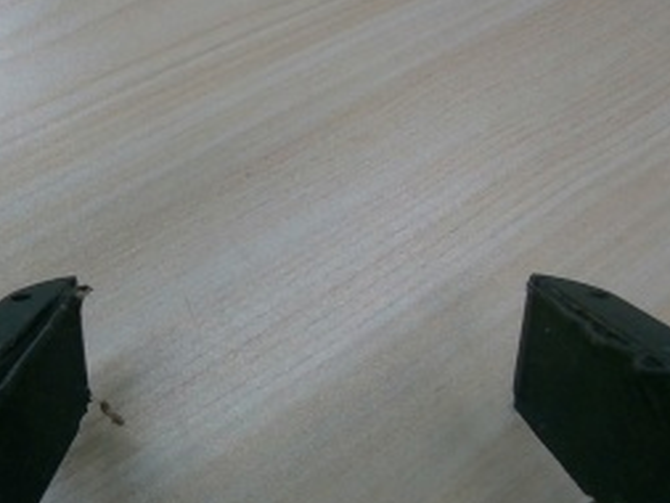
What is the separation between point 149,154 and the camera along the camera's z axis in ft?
0.429

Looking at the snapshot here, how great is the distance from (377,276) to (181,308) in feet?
0.137

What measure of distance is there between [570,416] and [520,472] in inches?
1.18

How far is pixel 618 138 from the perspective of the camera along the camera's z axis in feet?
0.510

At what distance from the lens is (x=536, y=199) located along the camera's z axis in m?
0.142

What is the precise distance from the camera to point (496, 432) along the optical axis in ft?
0.369

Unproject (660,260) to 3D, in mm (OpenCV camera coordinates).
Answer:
(72, 2, 139)

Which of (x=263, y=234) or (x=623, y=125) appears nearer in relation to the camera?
(x=263, y=234)

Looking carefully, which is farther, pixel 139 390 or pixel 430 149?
pixel 430 149

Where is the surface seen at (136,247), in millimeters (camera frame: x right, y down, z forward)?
(-43, -1, 119)

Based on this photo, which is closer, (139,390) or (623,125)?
(139,390)

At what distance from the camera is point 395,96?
0.151 meters

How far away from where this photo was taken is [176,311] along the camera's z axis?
0.372 feet

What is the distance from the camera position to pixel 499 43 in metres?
0.167

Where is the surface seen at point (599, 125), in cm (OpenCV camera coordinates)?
(6.6, -3.2, 15.7)

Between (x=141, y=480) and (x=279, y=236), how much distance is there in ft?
0.185

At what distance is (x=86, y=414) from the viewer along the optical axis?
0.331 feet

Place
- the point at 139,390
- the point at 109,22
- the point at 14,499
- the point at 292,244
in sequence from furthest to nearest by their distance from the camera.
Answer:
1. the point at 109,22
2. the point at 292,244
3. the point at 139,390
4. the point at 14,499

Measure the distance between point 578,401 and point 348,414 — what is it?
41 mm

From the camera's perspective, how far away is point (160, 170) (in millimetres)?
129

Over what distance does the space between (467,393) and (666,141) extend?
0.090m

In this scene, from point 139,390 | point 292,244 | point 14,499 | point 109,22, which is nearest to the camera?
point 14,499

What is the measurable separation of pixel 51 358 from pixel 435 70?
124mm
